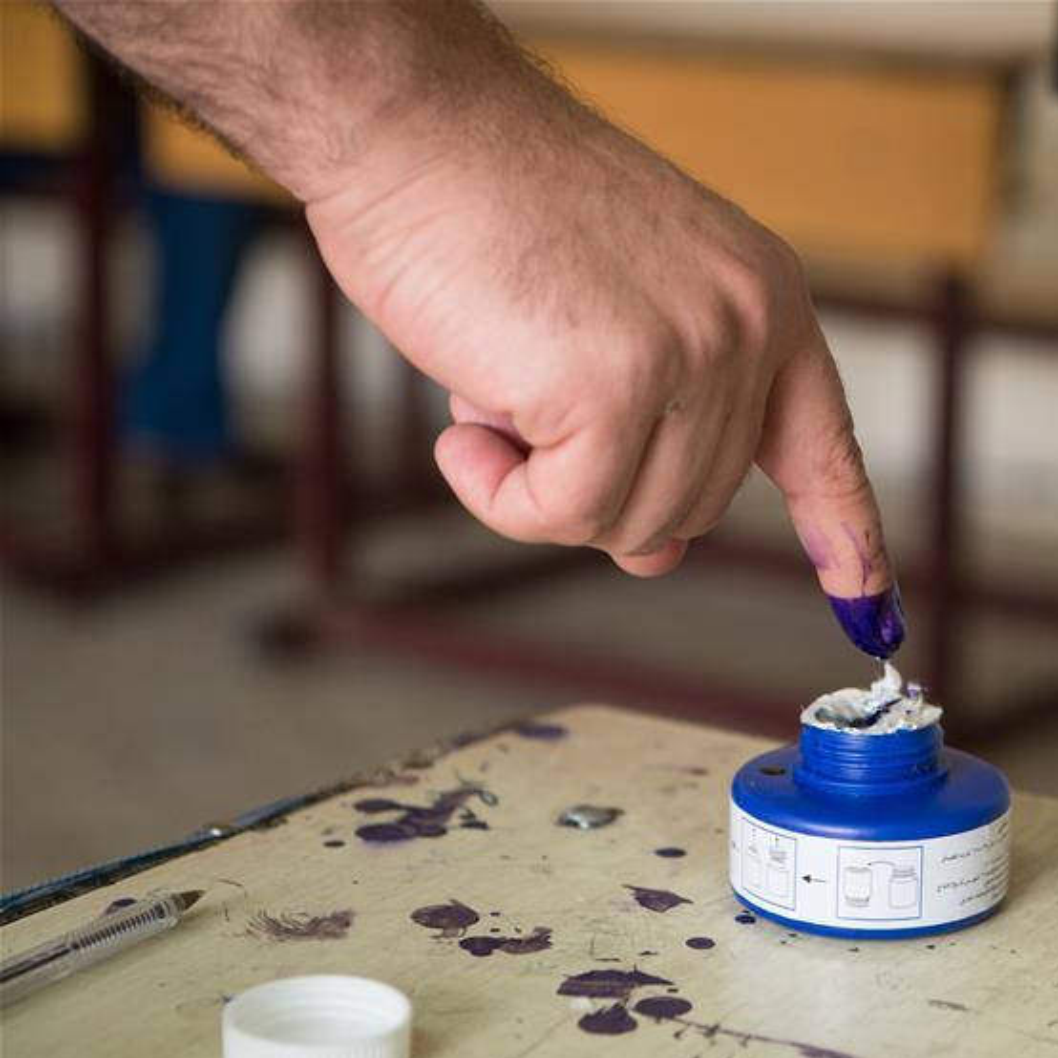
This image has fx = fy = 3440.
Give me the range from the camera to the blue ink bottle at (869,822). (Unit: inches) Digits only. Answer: 37.1
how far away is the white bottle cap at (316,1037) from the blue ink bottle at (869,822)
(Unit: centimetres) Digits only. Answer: 16.9
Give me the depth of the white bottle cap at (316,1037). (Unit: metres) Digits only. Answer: 0.857
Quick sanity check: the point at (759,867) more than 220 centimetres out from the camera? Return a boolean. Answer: False
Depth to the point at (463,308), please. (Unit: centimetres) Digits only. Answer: 87.6
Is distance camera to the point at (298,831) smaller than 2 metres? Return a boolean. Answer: True
